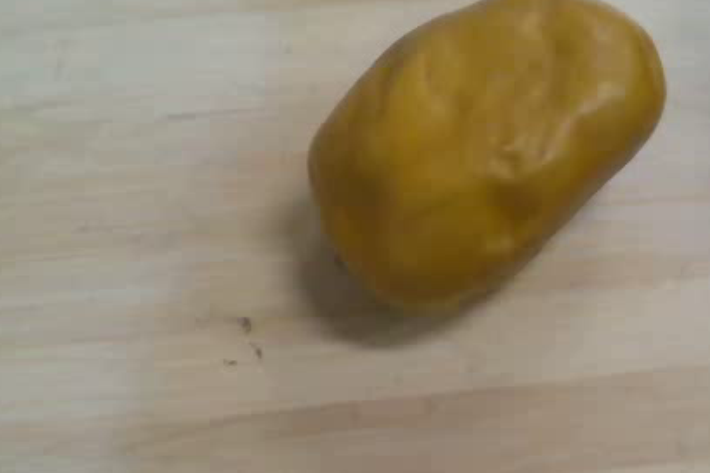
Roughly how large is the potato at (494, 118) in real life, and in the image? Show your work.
Actual size ≈ 8.7 cm
Endpoints: (345, 268), (608, 5)
Apparent size = √((608 - 345)² + (268 - 5)²) = 372 px
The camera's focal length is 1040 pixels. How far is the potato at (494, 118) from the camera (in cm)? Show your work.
Depth = focal length · actual size / apparent size = 1040 · 8.7 / 372 = 24.3 cm
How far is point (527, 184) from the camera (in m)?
0.233
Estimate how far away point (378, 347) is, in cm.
26.9
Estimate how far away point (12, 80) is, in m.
0.291
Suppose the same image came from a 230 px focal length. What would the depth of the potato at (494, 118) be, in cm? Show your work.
Depth = focal length · actual size / apparent size = 230 · 8.7 / 372 = 5.4 cm
